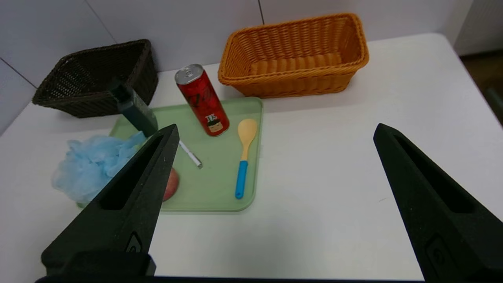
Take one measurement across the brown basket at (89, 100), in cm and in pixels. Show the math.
Actual span ≈ 31.7 cm
Opposite edges: (34, 94), (156, 71)
Apparent span = √((156 − 34)² + (94 − 71)²) = 124 px
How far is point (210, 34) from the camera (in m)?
0.644
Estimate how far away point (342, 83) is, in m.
0.508
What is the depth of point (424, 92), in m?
0.495
